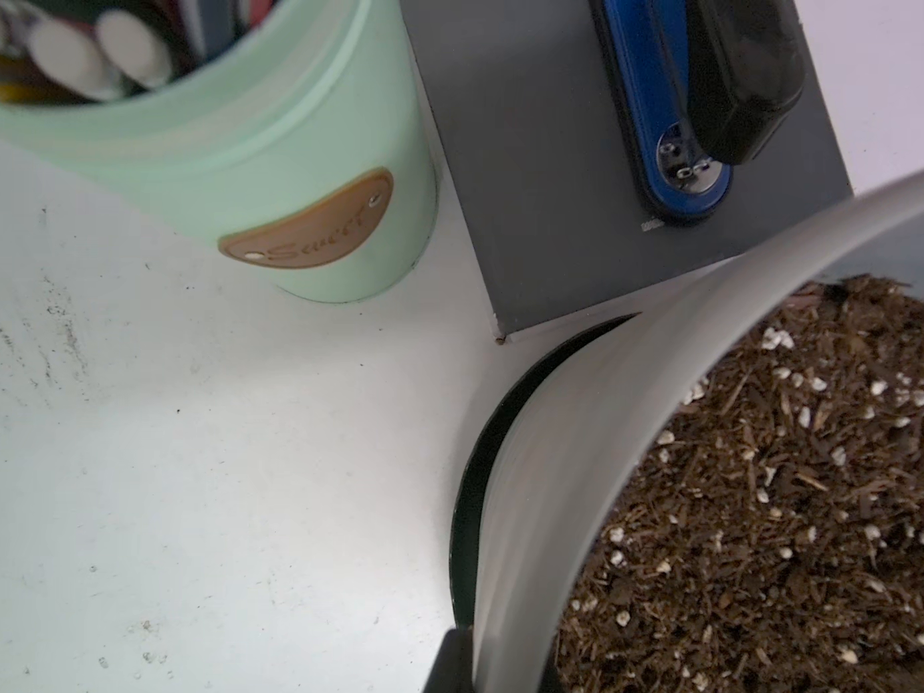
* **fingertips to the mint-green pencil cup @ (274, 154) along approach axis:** 52mm
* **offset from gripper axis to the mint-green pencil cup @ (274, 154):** left: 50mm, up: 88mm
